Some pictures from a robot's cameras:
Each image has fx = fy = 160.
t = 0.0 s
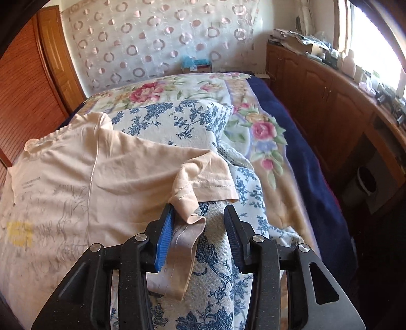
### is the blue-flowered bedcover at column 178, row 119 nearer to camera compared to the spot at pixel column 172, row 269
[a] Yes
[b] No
b

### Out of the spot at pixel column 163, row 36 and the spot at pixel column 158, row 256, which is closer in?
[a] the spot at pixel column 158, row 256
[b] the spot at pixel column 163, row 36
a

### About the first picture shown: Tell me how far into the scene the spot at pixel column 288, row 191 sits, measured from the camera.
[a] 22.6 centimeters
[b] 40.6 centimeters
b

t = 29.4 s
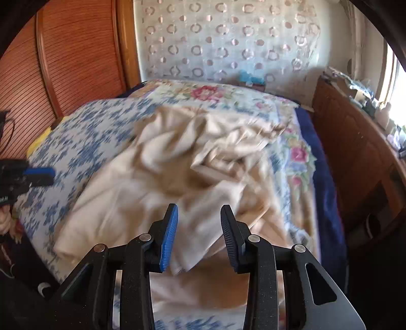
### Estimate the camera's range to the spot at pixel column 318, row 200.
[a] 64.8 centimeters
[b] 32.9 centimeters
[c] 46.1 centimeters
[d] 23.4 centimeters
c

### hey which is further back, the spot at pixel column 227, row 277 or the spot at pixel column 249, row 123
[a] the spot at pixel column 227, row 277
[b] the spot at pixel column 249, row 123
b

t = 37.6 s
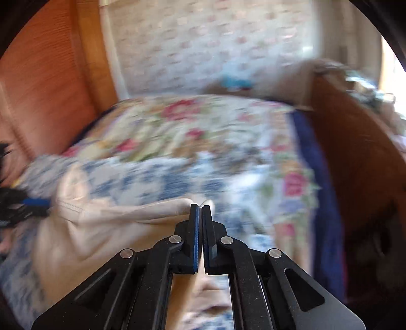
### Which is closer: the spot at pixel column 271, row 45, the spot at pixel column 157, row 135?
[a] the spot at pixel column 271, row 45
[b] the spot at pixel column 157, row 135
b

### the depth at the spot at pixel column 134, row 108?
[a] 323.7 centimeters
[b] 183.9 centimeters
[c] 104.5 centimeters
c

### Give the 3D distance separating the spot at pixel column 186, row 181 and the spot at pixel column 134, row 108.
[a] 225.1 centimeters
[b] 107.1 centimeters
b

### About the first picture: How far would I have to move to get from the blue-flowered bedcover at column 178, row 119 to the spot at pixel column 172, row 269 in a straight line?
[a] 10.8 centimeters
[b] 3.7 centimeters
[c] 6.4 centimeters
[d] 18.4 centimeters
d

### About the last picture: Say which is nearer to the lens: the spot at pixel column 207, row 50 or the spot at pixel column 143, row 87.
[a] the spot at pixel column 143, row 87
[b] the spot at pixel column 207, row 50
b

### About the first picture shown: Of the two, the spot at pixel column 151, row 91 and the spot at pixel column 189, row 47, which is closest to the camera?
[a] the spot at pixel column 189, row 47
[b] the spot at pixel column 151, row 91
b

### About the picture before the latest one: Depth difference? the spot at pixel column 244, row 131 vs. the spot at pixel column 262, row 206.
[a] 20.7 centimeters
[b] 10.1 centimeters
b

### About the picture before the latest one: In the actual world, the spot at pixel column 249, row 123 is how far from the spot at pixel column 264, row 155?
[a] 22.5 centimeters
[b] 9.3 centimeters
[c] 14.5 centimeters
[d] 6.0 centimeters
b

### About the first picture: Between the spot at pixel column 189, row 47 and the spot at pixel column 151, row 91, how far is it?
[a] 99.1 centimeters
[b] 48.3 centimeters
a

